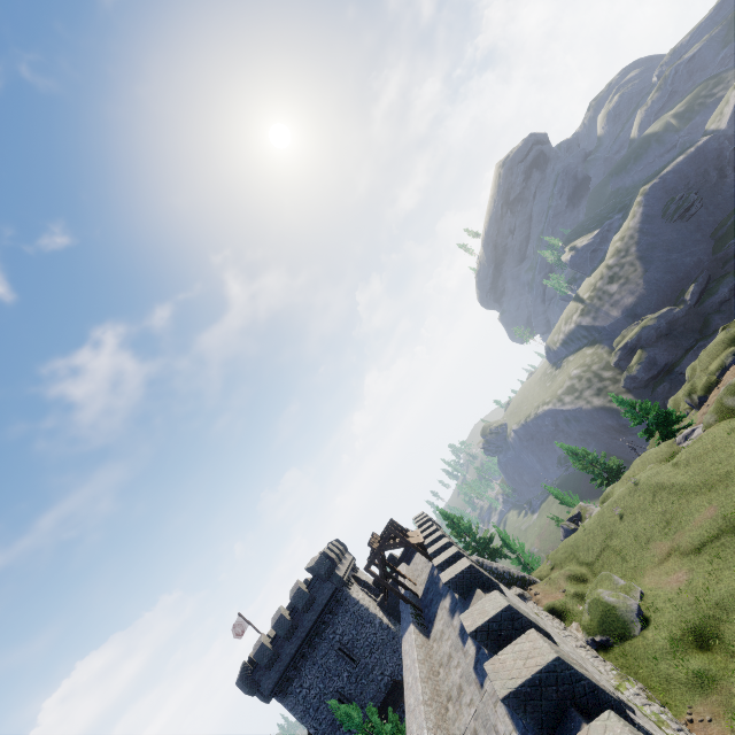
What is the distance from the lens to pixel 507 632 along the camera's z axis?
371 inches

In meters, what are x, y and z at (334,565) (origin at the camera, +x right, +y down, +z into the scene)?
(-3.07, 18.60, 34.50)

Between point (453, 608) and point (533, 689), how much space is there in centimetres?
1309

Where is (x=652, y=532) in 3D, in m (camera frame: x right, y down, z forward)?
(21.49, 12.41, 27.67)

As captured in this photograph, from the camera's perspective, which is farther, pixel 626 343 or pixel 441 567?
pixel 626 343

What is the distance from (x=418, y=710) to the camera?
12.2 metres

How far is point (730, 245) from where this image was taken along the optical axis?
244 feet

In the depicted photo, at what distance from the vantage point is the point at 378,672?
3034cm

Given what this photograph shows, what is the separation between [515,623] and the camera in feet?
31.1

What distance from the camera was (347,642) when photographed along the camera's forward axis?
31.1m

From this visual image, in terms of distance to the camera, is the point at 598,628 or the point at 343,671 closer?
the point at 598,628

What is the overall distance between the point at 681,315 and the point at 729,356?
37578 millimetres

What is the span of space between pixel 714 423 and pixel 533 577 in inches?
805

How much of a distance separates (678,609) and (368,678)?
2324 cm

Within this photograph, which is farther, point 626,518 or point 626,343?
point 626,343

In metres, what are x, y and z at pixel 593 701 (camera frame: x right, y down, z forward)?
(4.00, 5.91, 6.51)

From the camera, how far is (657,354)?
73438mm

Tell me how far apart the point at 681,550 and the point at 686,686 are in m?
9.45

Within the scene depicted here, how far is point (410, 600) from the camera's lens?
914 inches

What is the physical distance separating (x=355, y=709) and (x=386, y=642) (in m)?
7.88

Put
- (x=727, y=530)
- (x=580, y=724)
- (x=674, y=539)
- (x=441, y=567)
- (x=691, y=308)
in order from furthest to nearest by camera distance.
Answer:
(x=691, y=308)
(x=674, y=539)
(x=727, y=530)
(x=441, y=567)
(x=580, y=724)

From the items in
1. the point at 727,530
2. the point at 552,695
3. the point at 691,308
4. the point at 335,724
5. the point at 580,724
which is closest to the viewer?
the point at 580,724

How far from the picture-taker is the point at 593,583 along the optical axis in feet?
90.8
